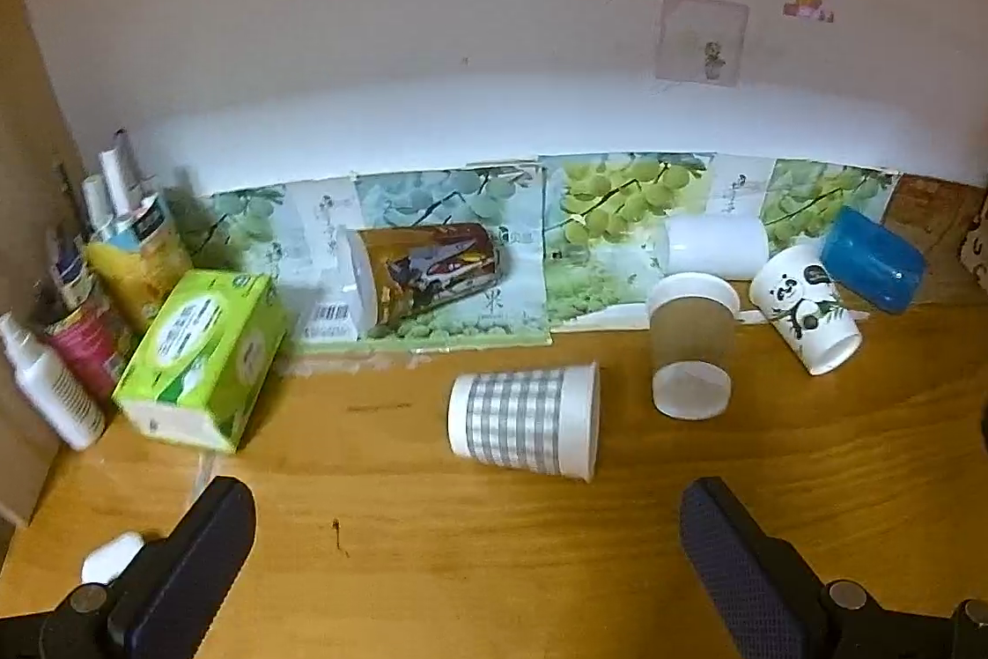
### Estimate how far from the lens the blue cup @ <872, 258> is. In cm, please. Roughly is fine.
about 39 cm

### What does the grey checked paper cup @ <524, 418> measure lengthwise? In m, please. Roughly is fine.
about 0.09 m

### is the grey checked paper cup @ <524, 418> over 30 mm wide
yes

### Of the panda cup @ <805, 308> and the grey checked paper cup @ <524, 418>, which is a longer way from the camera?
the panda cup

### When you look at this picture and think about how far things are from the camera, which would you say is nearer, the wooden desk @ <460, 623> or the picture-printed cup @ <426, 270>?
the wooden desk

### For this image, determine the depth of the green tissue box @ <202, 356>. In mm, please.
about 344 mm

